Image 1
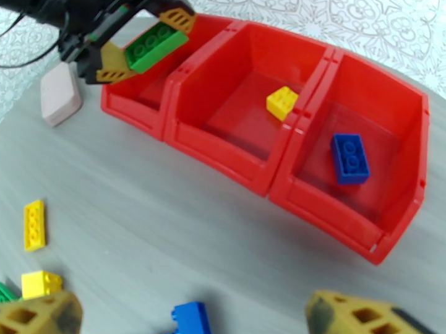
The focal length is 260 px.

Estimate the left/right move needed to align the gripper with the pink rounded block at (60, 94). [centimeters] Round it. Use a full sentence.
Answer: The arm's lateral step to align the jaws with the pink rounded block at (60, 94) is 23 cm left.
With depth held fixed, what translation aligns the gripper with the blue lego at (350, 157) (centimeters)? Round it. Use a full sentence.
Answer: For a straight-on approach to the blue lego at (350, 157), shift the end effector 15 cm right and 1 cm up.
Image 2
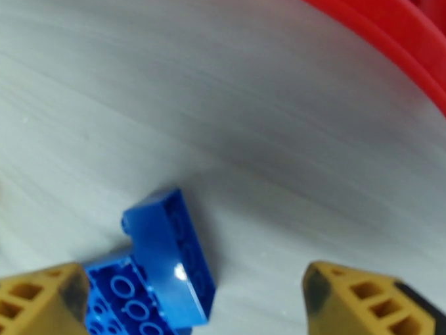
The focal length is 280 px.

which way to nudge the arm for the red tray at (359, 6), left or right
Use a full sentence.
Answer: To center on the red tray at (359, 6), the arm must translate right.
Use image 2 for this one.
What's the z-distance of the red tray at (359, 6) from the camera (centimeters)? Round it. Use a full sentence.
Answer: Measured from the camera, the red tray at (359, 6) is 8 cm away.
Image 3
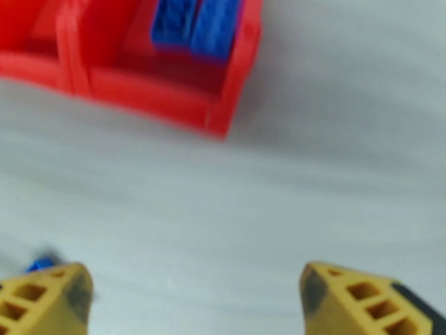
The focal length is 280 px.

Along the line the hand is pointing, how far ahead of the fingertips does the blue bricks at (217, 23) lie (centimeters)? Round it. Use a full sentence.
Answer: For the fingertips to be even with the blue bricks at (217, 23), the arm must advance 17 cm.
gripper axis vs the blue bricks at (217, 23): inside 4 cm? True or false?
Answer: false
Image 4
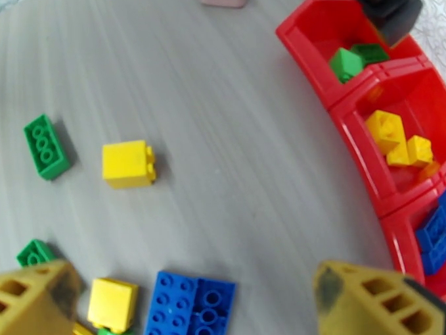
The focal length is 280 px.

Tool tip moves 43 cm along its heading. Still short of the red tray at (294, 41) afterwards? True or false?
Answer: false
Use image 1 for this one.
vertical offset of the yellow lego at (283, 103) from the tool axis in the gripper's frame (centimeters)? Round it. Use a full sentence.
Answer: In gripper coordinates, the vertical delta from the gripper's pointing axis to the yellow lego at (283, 103) is 4 cm up.
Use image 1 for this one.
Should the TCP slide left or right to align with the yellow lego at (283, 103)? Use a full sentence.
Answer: Compared with the jaws, the yellow lego at (283, 103) is off to the right.
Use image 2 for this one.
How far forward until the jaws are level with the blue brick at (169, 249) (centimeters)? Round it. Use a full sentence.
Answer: The axial distance from the jaws to the blue brick at (169, 249) is 2 cm.
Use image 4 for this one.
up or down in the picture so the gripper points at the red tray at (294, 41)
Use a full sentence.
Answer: For the jaws to point directly at the red tray at (294, 41), the camera frame direction is up.
